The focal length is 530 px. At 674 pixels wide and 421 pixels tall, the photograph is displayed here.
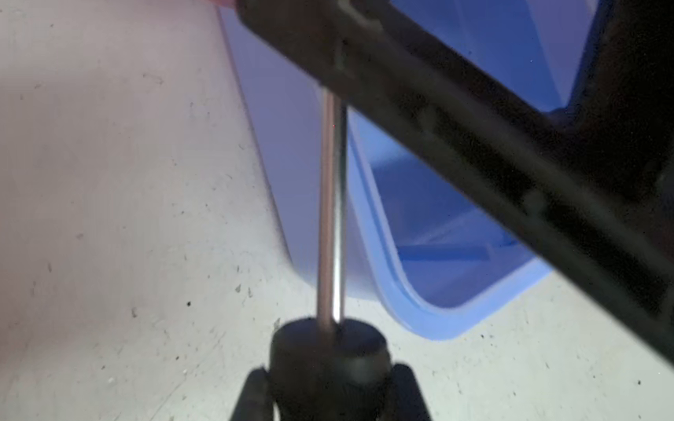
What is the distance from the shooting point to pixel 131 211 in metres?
0.187

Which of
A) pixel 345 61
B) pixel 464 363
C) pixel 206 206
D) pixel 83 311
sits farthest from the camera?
pixel 464 363

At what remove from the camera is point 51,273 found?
0.174 meters

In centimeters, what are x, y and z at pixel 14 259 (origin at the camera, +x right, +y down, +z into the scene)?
(-10.3, 1.4, 16.8)

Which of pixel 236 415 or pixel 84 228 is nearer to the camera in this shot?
pixel 236 415

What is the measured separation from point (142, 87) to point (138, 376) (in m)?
0.094

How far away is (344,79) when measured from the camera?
72 mm

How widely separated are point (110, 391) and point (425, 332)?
104 millimetres

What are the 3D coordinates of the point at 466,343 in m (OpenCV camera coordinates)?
(0.059, 0.054, 0.261)

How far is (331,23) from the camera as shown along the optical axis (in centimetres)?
7.0

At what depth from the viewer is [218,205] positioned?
0.204m

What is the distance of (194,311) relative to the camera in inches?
7.76

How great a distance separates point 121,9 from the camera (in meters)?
0.189

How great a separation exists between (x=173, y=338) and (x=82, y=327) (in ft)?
0.100

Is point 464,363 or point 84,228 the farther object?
point 464,363

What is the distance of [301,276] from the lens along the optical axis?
0.216 m

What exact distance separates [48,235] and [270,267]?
8.0 cm
